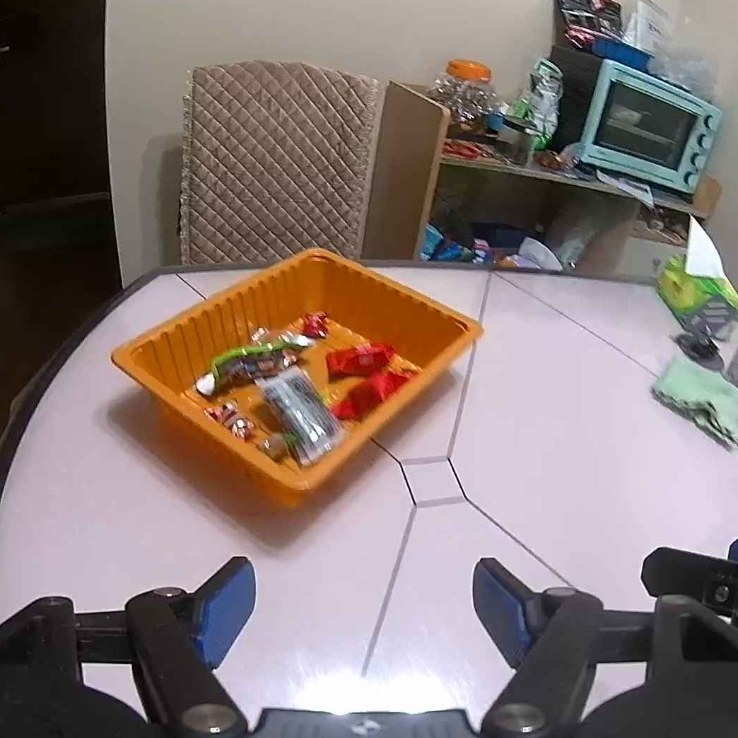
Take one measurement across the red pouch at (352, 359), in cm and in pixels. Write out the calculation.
Physical size ≈ 6.4 cm
Endpoints: (327, 361), (391, 357)
Apparent size = √((391 - 327)² + (361 - 357)²) = 64 px
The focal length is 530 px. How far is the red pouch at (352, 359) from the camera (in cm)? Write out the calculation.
Distance from the camera = focal length × physical size / apparent size = 530 × 6.4 / 64 = 53.0 cm
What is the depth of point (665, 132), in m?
1.112
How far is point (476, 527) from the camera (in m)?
0.414
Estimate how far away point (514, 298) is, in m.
0.687
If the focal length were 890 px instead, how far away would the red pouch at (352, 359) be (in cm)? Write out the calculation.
Distance from the camera = focal length × physical size / apparent size = 890 × 6.4 / 64 = 89.0 cm
